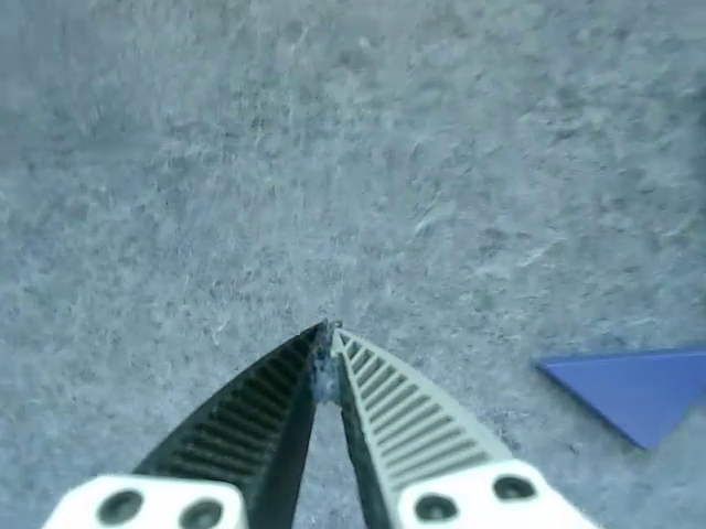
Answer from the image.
quick q: the spot at pixel (171, 477) farther from cam than the spot at pixel (152, 158)? True or false? false
How far back from the lens is the spot at pixel (670, 193)? 17.6 cm
From the camera, how far is the spot at pixel (423, 204)? 18.6 cm
depth of the spot at pixel (180, 223) 19.7 cm
Note to self: check how much farther the spot at pixel (656, 402) is from the camera than the spot at pixel (392, 436). 8.3 cm
